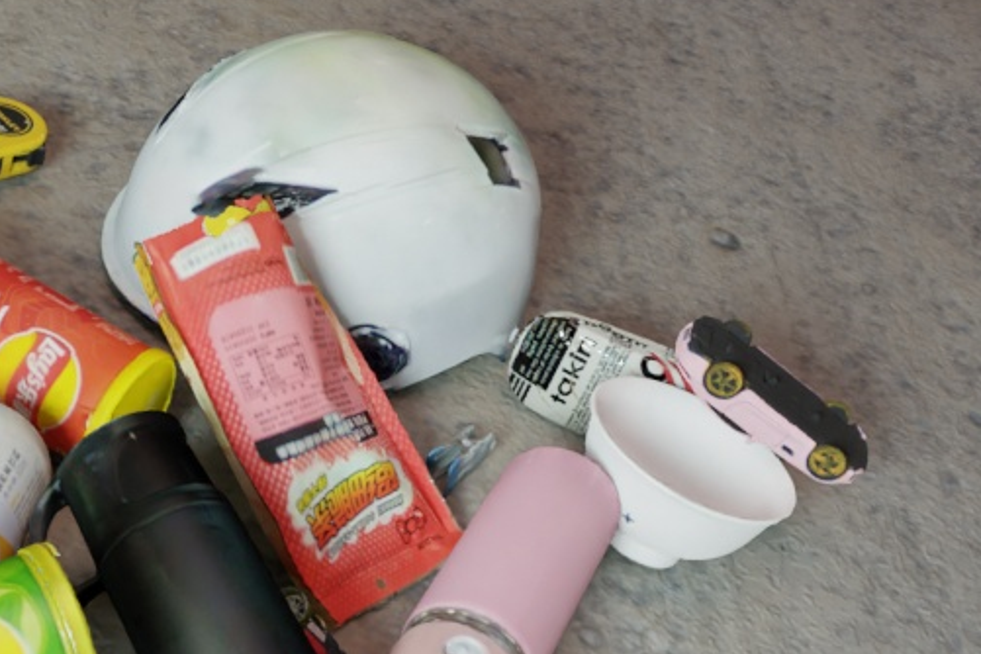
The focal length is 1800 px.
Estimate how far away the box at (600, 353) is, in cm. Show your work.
Opposite edges: (522, 326), (687, 387)
True size ≈ 9.9 cm
Size in the image = √((687 - 522)² + (387 - 326)²) = 176 px
Depth = focal length · true size / size in the image = 1800 · 9.9 / 176 = 101.2 cm
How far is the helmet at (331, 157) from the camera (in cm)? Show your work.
Opposite edges: (102, 223), (539, 223)
True size ≈ 24.9 cm
Size in the image = 539 - 102 = 437 px
Depth = focal length · true size / size in the image = 1800 · 24.9 / 437 = 102.6 cm
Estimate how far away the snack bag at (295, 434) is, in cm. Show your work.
Opposite edges: (194, 217), (397, 594)
True size ≈ 21.0 cm
Size in the image = √((397 - 194)² + (594 - 217)²) = 428 px
Depth = focal length · true size / size in the image = 1800 · 21.0 / 428 = 88.3 cm
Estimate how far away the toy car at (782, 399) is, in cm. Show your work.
Opposite edges: (682, 327), (860, 471)
True size ≈ 12.3 cm
Size in the image = √((860 - 682)² + (471 - 327)²) = 229 px
Depth = focal length · true size / size in the image = 1800 · 12.3 / 229 = 96.7 cm
